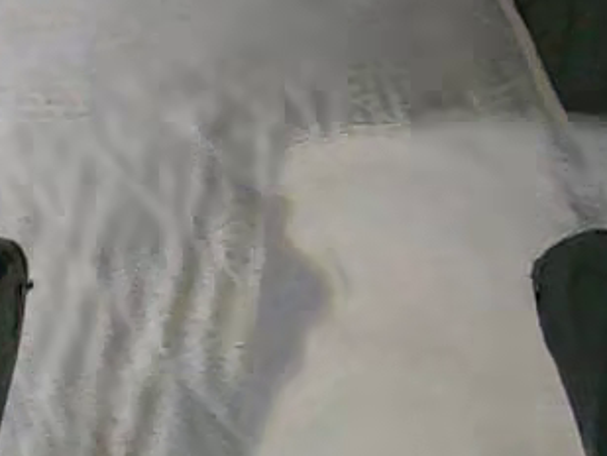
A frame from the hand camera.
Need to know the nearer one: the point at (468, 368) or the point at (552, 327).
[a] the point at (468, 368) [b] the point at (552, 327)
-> b
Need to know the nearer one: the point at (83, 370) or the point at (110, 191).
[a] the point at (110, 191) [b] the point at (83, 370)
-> b
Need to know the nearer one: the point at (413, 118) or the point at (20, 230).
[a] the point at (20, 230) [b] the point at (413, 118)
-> a
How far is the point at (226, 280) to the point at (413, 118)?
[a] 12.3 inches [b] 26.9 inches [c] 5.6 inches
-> a
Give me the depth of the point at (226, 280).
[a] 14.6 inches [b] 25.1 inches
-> b
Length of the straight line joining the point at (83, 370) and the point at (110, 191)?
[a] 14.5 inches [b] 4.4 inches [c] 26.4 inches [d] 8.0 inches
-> d
